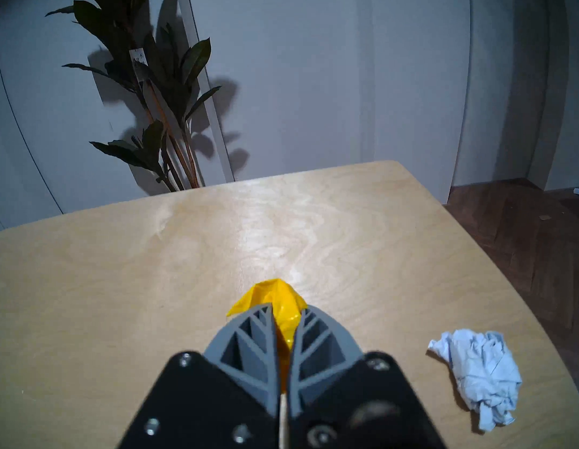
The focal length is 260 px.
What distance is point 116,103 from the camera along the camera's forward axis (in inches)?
45.09

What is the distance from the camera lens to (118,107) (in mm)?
1155

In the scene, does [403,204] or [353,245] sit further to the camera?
[403,204]

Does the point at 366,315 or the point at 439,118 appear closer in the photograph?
the point at 366,315

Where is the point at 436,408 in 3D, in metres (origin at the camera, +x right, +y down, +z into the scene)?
(0.081, 0.100, 0.124)

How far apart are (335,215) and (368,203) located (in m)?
0.043

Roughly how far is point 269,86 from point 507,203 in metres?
1.565

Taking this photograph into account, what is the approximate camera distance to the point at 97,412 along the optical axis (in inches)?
5.52

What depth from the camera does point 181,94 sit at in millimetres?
1069

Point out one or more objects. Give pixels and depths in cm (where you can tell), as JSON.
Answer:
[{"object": "paper ball", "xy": [478, 371], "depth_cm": 11.2}, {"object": "yellow wad", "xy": [274, 300]}]

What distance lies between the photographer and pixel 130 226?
33.2cm

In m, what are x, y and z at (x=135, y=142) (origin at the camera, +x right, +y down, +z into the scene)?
(-0.716, -0.384, 1.153)

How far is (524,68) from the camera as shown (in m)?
1.258

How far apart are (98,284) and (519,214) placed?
1902mm

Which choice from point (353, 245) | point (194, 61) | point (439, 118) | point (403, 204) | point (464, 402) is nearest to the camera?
point (464, 402)

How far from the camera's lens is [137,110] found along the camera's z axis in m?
1.170

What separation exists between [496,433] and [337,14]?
1529 millimetres

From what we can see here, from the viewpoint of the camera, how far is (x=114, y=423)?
0.441 feet
